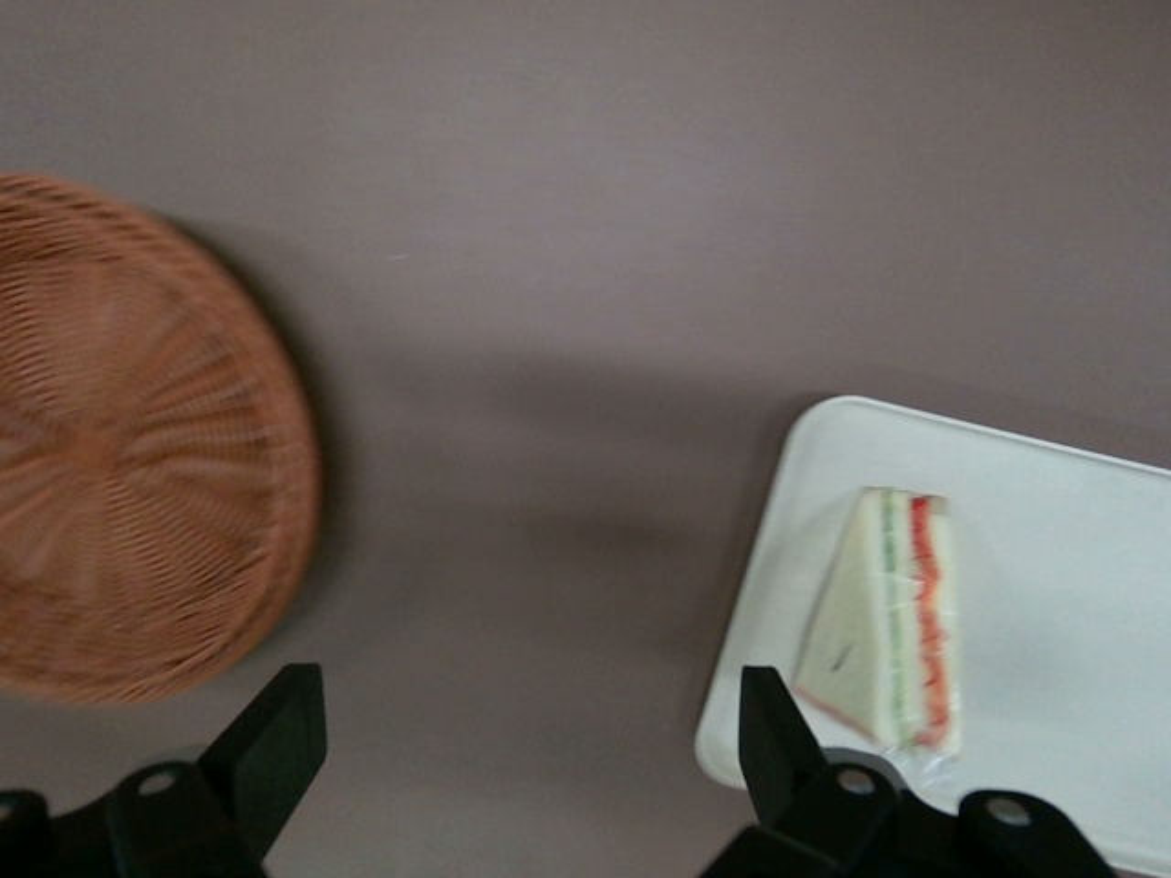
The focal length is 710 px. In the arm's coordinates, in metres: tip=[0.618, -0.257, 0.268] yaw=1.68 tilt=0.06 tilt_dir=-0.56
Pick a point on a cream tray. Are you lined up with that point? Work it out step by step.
Cream tray: pixel (1078, 549)
Spot straight below the gripper: (584, 441)
Error right in the image ≈ 0.297 m
Error up in the image ≈ -0.068 m
Image right, in the arm's axes = (cos(yaw), sin(yaw)) = (cos(1.68), sin(1.68)) = (-0.109, 0.994)
Image up, in the arm's axes = (-sin(yaw), cos(yaw)) = (-0.994, -0.109)
Move = error right * image right + error up * image up = 0.297 * (-0.109, 0.994) + (-0.068) * (-0.994, -0.109) = (0.035, 0.303) m
Goal = tip + move = (0.618, -0.257) + (0.035, 0.303) = (0.653, 0.046) m
Length of the move = sqrt(0.035^2 + 0.303^2) = 0.305 m
Lined up (within 0.02 m)? 0.305 >= 0.02, so no
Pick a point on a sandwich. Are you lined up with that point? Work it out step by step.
Sandwich: pixel (886, 619)
Spot straight below the gripper: (584, 441)
Error right in the image ≈ 0.159 m
Error up in the image ≈ -0.081 m
Image right, in the arm's axes = (cos(yaw), sin(yaw)) = (cos(1.68), sin(1.68)) = (-0.109, 0.994)
Image up, in the arm's axes = (-sin(yaw), cos(yaw)) = (-0.994, -0.109)
Move = error right * image right + error up * image up = 0.159 * (-0.109, 0.994) + (-0.081) * (-0.994, -0.109) = (0.063, 0.167) m
Goal = tip + move = (0.618, -0.257) + (0.063, 0.167) = (0.681, -0.090) m
Length of the move = sqrt(0.063^2 + 0.167^2) = 0.178 m
Lined up (within 0.02 m)? 0.178 >= 0.02, so no
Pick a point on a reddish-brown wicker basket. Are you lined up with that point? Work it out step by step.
Reddish-brown wicker basket: pixel (130, 441)
Spot straight below the gripper: (584, 441)
Error right in the image ≈ -0.267 m
Error up in the image ≈ 0.004 m
Image right, in the arm's axes = (cos(yaw), sin(yaw)) = (cos(1.68), sin(1.68)) = (-0.109, 0.994)
Image up, in the arm's axes = (-sin(yaw), cos(yaw)) = (-0.994, -0.109)
Move = error right * image right + error up * image up = -0.267 * (-0.109, 0.994) + 0.004 * (-0.994, -0.109) = (0.025, -0.266) m
Goal = tip + move = (0.618, -0.257) + (0.025, -0.266) = (0.643, -0.523) m
Length of the move = sqrt(0.025^2 + (-0.266)^2) = 0.267 m
Lined up (within 0.02 m)? 0.267 >= 0.02, so no
